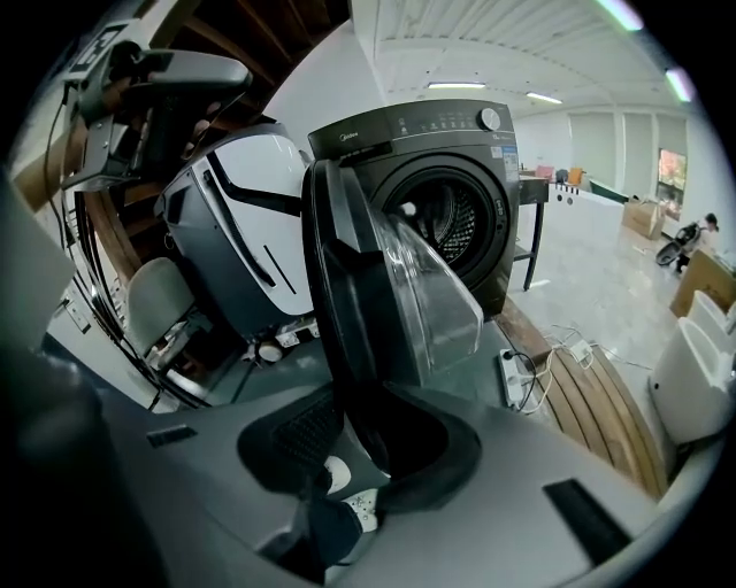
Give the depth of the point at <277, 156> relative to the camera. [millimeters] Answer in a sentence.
In this image, the depth of the point at <277, 156> is roughly 498 millimeters.
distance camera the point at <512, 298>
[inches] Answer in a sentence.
Relative to the camera, the point at <512, 298> sits at a depth of 43.4 inches.
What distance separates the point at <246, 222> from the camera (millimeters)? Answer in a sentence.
The estimated depth of the point at <246, 222> from the camera is 523 millimeters.
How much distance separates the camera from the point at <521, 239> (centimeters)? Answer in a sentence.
The point at <521, 239> appears at a camera distance of 167.9 centimeters.
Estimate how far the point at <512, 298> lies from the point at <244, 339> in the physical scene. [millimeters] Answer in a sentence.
Taking depth into account, the point at <244, 339> and the point at <512, 298> are 1812 millimeters apart.
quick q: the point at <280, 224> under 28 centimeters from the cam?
no
